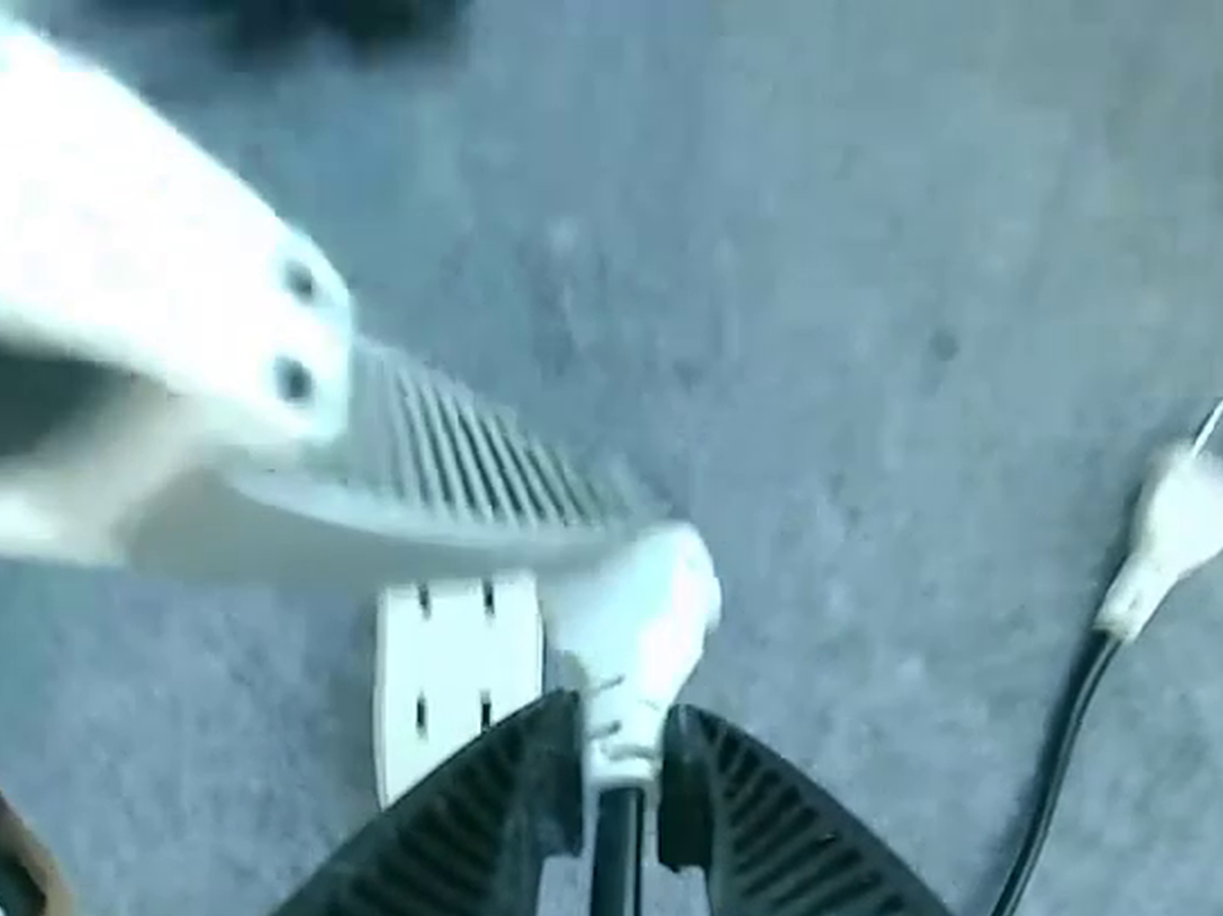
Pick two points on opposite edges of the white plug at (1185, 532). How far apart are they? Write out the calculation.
Actual span ~ 1.9 cm
Endpoints: (1144, 489), (1210, 558)
Span in pixels = sqrt((1210 - 1144)**2 + (558 - 489)**2) = 95 px
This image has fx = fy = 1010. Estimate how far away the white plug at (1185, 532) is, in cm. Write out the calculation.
Distance from the camera = focal length * actual span / span in pixels = 1010 * 1.9 / 95 = 20.2 cm
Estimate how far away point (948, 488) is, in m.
0.218
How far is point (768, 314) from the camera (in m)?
0.223
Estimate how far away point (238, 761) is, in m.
0.198
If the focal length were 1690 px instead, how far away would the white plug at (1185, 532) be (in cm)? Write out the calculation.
Distance from the camera = focal length * actual span / span in pixels = 1690 * 1.9 / 95 = 33.8 cm
